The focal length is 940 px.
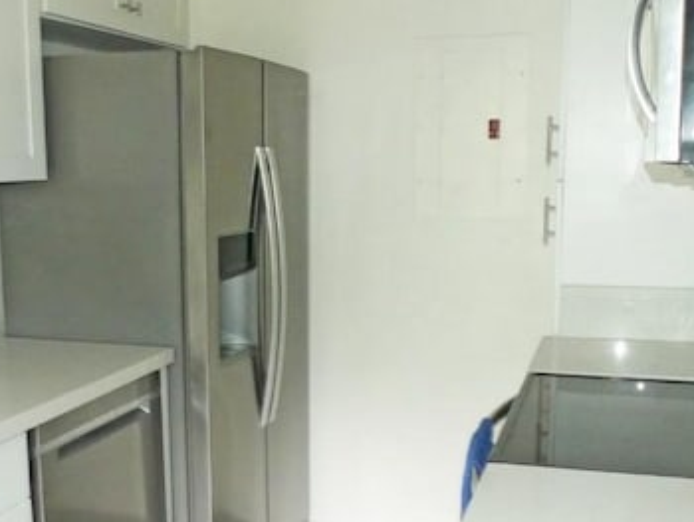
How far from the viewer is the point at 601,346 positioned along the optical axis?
248 centimetres

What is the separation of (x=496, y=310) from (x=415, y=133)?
26.4 inches

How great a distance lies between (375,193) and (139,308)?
1080 millimetres

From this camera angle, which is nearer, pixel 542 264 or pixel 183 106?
pixel 183 106

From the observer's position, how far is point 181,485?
2638mm

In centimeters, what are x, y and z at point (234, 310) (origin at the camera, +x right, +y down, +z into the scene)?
(-35, 15, 289)

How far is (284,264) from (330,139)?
0.60 meters

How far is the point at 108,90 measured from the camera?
2.59 m

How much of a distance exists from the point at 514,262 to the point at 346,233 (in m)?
0.60

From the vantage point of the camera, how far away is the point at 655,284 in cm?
248

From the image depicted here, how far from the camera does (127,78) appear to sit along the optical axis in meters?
2.56

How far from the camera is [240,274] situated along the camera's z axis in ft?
9.39

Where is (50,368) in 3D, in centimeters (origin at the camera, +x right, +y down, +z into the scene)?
(-75, 27, 234)

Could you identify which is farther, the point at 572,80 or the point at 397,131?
the point at 397,131

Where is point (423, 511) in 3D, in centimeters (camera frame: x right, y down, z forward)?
(28, 92, 343)

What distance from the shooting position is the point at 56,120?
2623 mm

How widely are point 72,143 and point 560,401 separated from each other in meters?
1.51

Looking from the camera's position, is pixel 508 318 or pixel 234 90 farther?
pixel 508 318

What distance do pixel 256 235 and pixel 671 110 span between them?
5.47 ft

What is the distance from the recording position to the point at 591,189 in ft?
8.12

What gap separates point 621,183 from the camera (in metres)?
2.45
